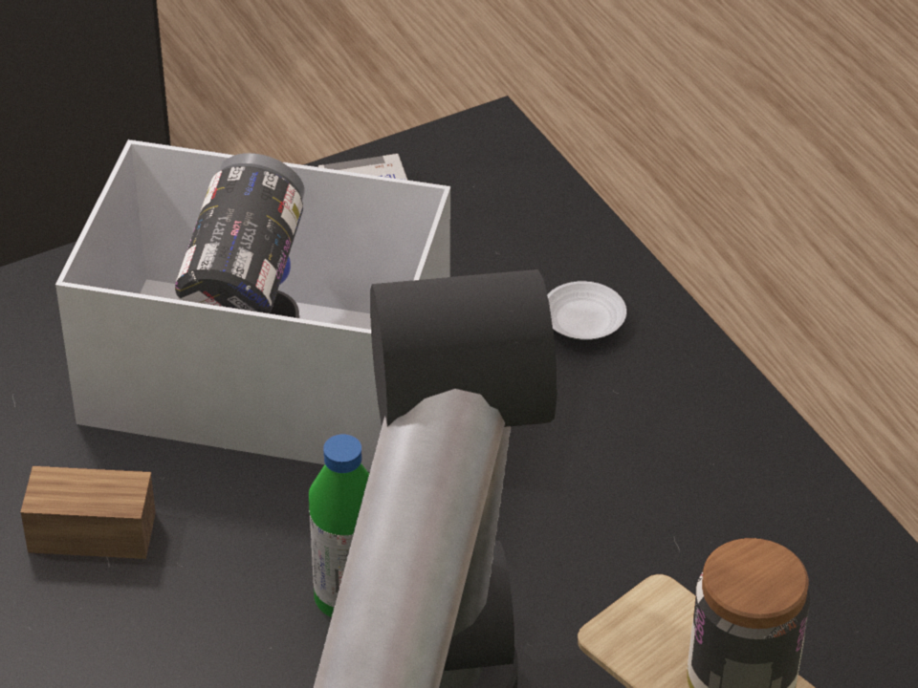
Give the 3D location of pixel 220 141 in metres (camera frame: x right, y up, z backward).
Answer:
(-0.375, 0.317, -3.757)

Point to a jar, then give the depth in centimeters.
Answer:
(749,617), 159.7 centimeters

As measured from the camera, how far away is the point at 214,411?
82.81 inches

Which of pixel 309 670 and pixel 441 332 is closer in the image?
pixel 441 332

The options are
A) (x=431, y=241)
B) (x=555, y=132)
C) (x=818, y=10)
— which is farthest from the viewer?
(x=818, y=10)

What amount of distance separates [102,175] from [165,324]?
58.65 inches

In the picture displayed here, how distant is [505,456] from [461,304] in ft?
0.542

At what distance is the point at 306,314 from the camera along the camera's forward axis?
7.402 ft

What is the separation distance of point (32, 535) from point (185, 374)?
7.50 inches

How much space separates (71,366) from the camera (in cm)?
210.3

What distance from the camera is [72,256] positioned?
6.767 ft

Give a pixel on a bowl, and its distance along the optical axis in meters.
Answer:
(585, 310), 2.262 meters

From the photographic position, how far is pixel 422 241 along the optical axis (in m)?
2.180

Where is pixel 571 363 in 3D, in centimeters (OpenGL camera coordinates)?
(10.4, -1.8, -221.5)

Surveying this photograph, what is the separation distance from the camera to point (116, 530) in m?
2.016

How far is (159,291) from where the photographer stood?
2.278m

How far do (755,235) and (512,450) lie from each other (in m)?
1.545

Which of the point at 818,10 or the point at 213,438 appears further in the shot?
the point at 818,10

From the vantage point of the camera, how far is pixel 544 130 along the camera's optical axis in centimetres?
378.3
